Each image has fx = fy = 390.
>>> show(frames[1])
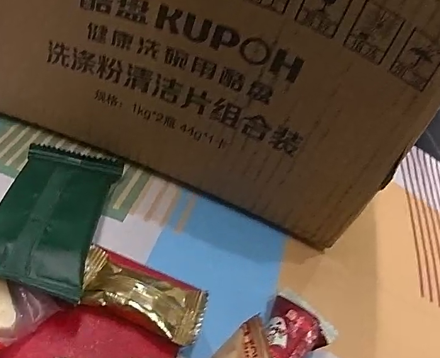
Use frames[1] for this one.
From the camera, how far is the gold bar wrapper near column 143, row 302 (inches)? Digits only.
6
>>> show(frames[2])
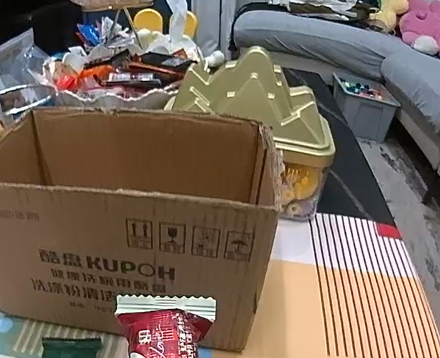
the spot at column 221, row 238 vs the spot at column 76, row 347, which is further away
spot at column 76, row 347
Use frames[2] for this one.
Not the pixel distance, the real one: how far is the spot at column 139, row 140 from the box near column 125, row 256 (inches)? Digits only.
6
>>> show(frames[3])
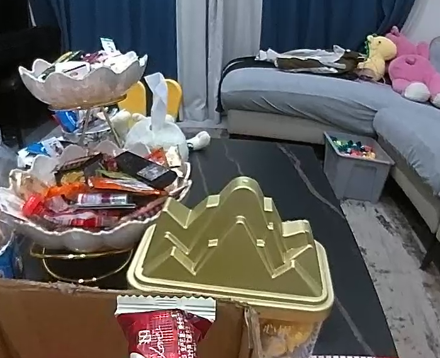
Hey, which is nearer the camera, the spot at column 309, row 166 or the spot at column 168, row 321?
spot at column 168, row 321
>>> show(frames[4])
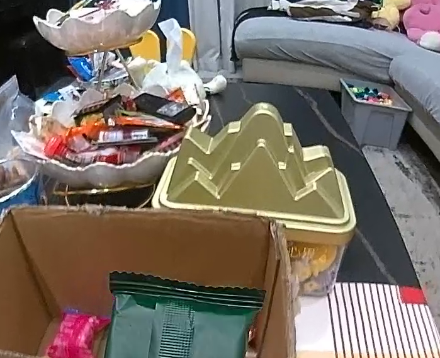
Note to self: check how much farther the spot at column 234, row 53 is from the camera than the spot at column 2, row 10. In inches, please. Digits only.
16
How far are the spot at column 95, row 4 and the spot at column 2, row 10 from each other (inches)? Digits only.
58
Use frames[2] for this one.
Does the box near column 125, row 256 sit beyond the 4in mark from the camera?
Yes
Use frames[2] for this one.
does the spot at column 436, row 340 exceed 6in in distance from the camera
Yes
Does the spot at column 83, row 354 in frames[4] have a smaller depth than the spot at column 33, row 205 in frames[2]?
No
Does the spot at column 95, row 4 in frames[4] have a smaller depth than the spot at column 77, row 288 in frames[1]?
No
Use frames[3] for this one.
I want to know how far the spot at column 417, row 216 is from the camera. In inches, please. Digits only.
64
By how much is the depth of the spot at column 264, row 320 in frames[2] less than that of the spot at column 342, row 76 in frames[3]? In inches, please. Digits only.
69
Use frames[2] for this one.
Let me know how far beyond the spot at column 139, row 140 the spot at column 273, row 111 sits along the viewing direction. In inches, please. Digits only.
2
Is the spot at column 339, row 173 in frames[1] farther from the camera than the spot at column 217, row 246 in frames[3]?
No
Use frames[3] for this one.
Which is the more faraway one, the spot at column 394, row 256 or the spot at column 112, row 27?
spot at column 112, row 27
